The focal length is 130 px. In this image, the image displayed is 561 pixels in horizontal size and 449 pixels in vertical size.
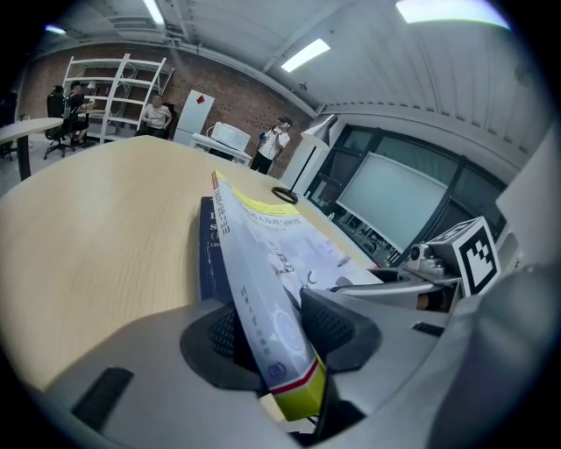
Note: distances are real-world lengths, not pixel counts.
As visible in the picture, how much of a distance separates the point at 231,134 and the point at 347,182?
2.223 metres

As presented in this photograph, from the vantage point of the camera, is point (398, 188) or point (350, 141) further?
point (350, 141)

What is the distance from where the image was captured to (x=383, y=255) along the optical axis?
1771 mm

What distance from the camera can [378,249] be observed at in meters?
1.861

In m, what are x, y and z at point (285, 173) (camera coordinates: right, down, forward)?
(0.172, -1.596, 3.875)

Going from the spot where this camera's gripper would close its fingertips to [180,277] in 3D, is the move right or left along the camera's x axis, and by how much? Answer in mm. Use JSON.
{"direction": "left", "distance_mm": 116}

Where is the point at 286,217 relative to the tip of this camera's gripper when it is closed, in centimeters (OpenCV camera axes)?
(0.3, -6.6, 12.0)

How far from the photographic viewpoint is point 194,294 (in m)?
0.113

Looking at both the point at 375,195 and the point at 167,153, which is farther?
the point at 375,195

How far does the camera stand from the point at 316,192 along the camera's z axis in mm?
3259

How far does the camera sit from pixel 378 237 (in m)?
1.890

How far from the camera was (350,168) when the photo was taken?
2.486m

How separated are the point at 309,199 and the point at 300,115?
243.6 centimetres

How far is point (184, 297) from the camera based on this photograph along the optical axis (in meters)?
0.105

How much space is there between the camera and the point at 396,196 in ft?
5.561

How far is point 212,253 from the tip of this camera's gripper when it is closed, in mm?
81

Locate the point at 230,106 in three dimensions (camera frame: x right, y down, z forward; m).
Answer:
(-1.160, -2.837, 2.412)

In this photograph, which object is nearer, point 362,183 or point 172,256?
point 172,256

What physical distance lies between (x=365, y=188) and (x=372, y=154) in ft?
2.381

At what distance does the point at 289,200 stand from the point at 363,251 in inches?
82.34

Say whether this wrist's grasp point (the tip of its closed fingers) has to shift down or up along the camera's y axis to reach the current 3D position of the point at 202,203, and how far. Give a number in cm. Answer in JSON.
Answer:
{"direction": "up", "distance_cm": 8.8}

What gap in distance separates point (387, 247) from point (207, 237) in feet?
7.937

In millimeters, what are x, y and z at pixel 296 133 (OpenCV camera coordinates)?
(492, -2651, 3355)

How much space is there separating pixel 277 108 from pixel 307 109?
773 millimetres

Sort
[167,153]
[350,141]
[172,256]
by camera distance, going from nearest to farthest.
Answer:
[172,256] < [167,153] < [350,141]

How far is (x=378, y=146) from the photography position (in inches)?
81.02

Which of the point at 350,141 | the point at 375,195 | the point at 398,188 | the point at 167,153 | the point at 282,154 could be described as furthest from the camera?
the point at 282,154
